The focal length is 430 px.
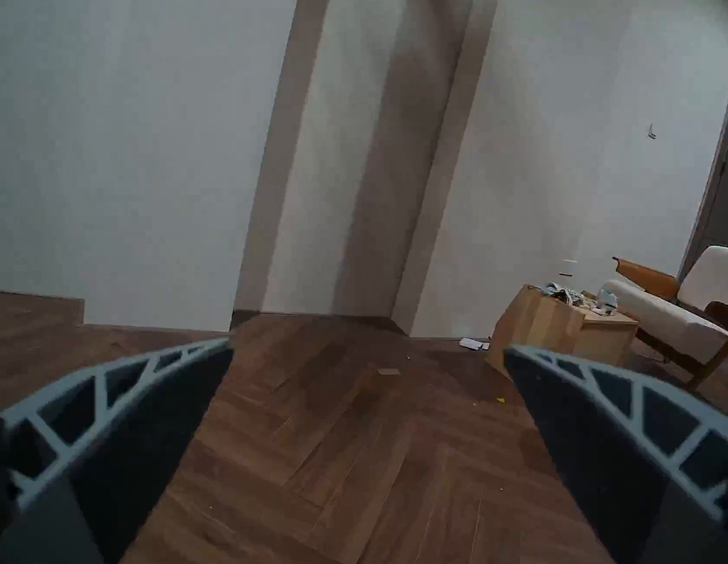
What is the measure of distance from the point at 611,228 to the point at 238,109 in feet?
8.194

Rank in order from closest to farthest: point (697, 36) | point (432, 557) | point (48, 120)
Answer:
1. point (432, 557)
2. point (48, 120)
3. point (697, 36)

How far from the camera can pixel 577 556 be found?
90.5cm

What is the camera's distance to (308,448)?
3.569 feet

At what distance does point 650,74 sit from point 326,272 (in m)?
2.455

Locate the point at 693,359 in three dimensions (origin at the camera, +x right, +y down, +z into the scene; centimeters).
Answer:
(146.7, 37.6, 174.3)

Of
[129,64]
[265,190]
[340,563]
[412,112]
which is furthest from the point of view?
[412,112]

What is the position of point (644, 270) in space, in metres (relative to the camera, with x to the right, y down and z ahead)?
(1.542, -0.035, 2.195)

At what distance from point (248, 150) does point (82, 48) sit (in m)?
0.645

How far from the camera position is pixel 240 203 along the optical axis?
1417 mm

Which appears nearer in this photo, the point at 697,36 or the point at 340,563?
the point at 340,563

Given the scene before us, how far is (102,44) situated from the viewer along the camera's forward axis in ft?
3.977

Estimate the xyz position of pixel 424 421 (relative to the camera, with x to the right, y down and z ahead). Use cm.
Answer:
(18.6, 43.2, 132.1)

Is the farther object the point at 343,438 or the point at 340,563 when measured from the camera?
the point at 343,438

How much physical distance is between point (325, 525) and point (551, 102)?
189.5cm

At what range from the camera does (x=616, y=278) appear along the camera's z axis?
9.350ft

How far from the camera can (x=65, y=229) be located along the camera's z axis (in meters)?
1.380

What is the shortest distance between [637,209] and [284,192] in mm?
2486

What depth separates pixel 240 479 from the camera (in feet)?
3.058

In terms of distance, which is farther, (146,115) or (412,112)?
(412,112)

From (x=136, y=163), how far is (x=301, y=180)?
628 millimetres

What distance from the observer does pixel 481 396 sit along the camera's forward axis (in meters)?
1.548

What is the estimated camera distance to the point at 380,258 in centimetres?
195.7
